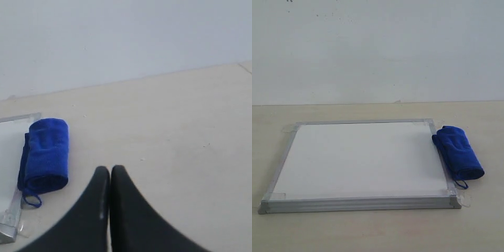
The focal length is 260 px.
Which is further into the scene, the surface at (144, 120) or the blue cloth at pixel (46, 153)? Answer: surface at (144, 120)
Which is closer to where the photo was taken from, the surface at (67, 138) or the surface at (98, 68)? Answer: surface at (67, 138)
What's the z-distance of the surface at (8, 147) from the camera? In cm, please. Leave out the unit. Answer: 50
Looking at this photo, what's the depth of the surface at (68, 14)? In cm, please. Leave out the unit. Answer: 56
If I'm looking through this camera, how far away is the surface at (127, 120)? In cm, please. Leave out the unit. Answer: 53
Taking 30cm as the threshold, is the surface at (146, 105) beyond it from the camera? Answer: Yes
